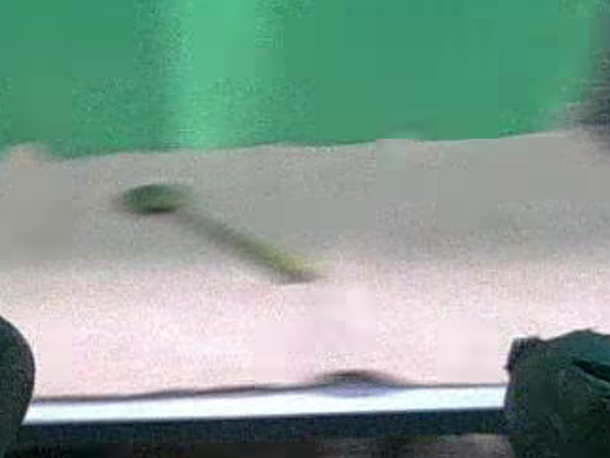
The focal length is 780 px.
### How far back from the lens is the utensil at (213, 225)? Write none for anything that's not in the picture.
Approximately 0.52 metres

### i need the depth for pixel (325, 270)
Approximately 0.46 metres

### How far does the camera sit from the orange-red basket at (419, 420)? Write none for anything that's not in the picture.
none

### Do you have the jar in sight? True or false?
False

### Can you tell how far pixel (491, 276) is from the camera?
Approximately 0.46 metres

